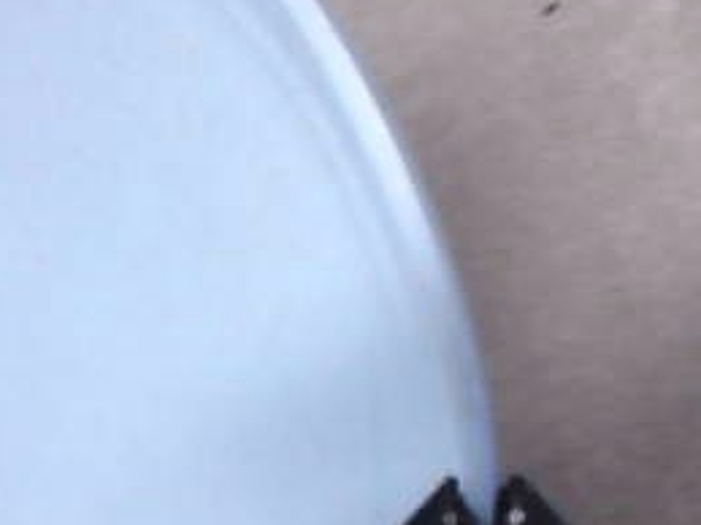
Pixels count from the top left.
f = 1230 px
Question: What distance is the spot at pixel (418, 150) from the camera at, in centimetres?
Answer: approx. 41.5 centimetres

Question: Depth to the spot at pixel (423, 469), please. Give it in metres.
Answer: approx. 0.148 metres

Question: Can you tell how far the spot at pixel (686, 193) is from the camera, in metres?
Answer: approx. 0.341 metres

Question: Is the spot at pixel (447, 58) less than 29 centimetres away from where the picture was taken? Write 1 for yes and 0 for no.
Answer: 0

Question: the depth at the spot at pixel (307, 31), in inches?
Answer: approx. 5.5 inches

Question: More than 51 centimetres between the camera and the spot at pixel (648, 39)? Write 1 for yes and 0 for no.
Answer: 0

